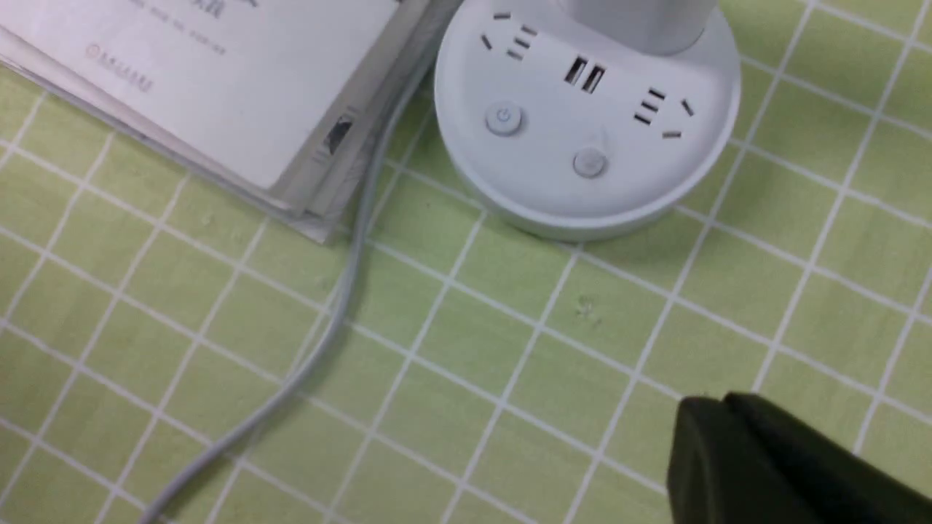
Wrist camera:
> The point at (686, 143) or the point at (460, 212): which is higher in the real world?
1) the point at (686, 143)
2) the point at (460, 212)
1) the point at (686, 143)
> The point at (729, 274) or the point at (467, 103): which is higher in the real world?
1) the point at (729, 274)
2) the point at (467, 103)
2) the point at (467, 103)
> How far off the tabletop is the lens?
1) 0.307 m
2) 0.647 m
1) 0.307 m
